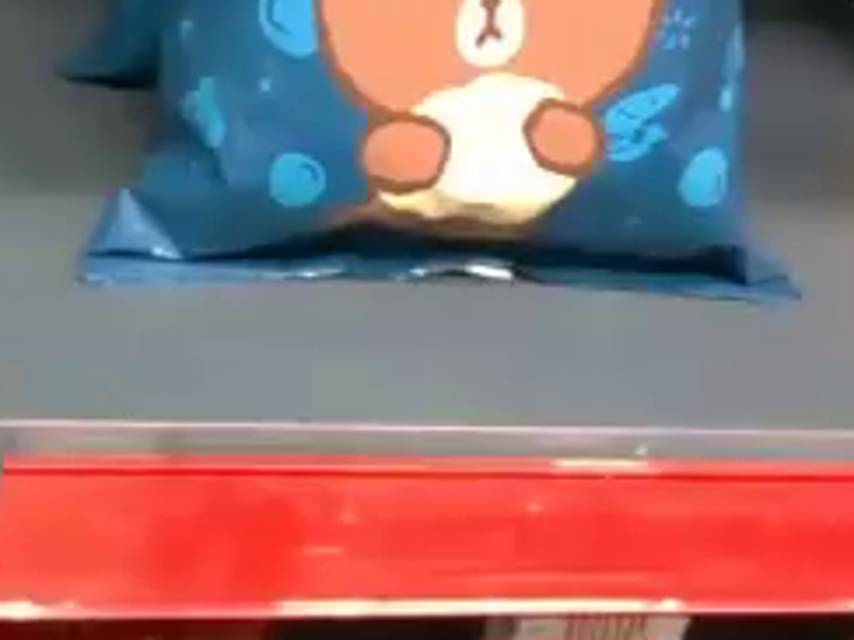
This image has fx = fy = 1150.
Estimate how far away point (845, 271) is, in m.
0.359
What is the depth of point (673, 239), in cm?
32.3
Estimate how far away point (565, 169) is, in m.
0.298
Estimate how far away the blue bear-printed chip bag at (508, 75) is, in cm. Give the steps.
True size ≈ 15.4 cm
Opposite edges: (159, 75), (740, 75)
Apparent size = 740 − 159 = 581 px
Distance from the camera = focal length × true size ÷ apparent size = 1150 × 15.4 ÷ 581 = 30.5 cm
